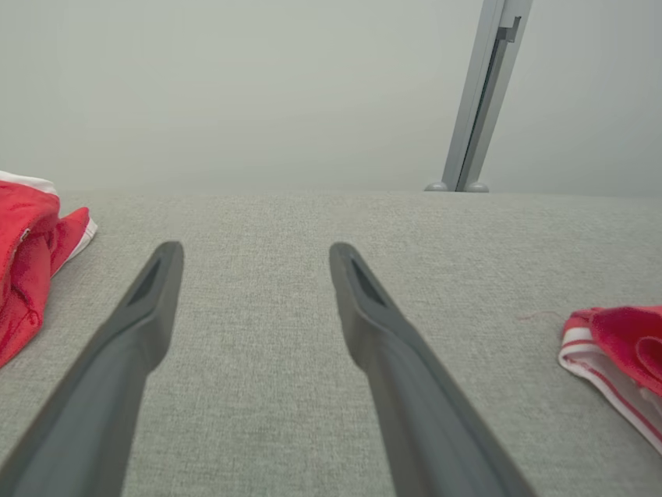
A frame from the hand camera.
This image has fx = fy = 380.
[request] Taking depth into account, what's the distance between the spot at 522,204 and the spot at 167,267? Tell me briefly.
[reply] About 0.368 m apart.
[request] Judging from the image, how far is the spot at 578,421 from the spot at 384,26? Tell me briefly.
[reply] Close to 0.548 m.
[request] If I'm looking through this camera, how far away is the spot at 571,177? Tell me briefly.
[reply] It's roughly 0.727 m from the lens.
[request] Tell me the distance from the viewpoint to the spot at 522,204. Tell me briefly.
[reply] The depth is 0.382 m.
[request] Is the spot at 167,267 nearer to the camera than the spot at 578,421, or the other way round? Tell me briefly.
[reply] The spot at 167,267 is nearer.
[request] What's the camera's distance to the spot at 384,26? Tell me briefly.
[reply] About 0.561 m.
[request] From where this photo was taken, how far away is the spot at 546,90? Tell me briefly.
[reply] The spot at 546,90 sits about 0.636 m away.
[request] Check whether the distance from the camera to the spot at 657,391 is below 0.083 m. Reply YES or NO.
[reply] NO
